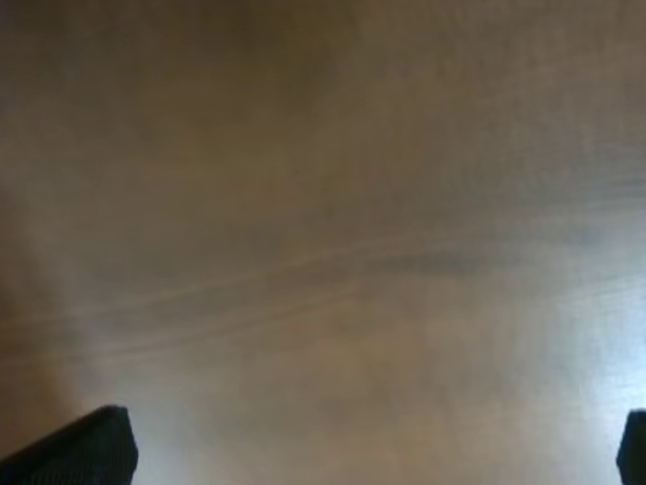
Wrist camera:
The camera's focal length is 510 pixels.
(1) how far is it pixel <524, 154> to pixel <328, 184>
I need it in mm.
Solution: 77 mm
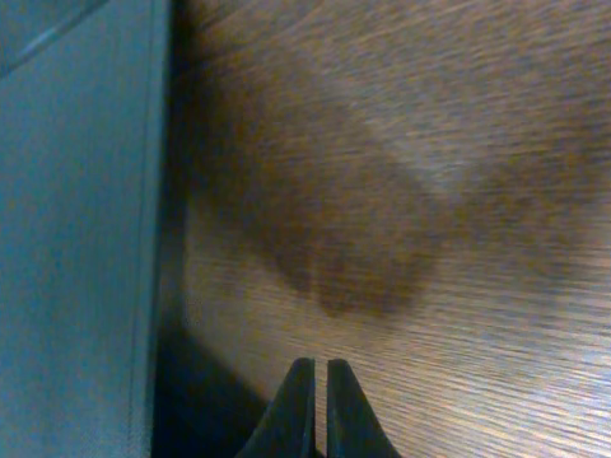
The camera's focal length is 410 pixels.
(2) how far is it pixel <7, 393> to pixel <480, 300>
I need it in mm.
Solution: 181 mm
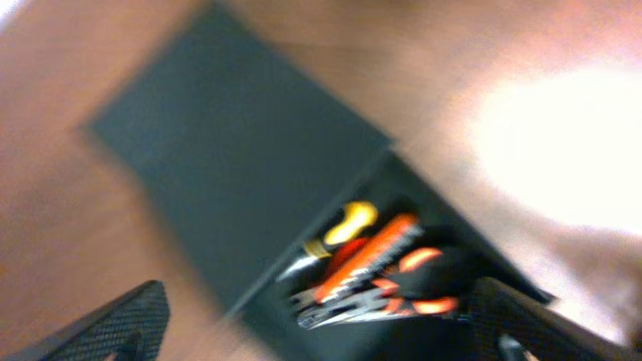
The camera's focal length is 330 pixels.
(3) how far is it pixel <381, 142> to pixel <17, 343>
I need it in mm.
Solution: 419 mm
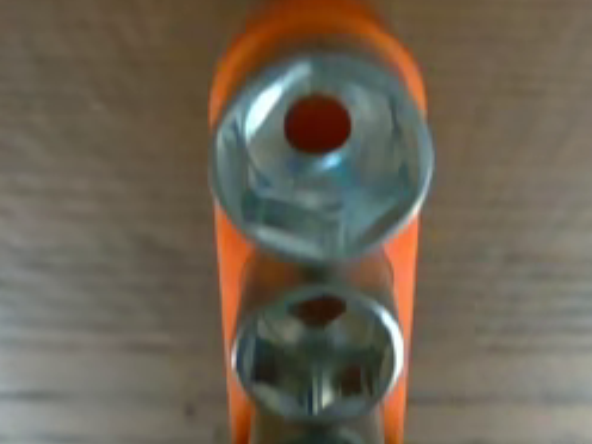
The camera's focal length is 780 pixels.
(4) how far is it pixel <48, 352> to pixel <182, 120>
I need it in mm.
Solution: 35 mm
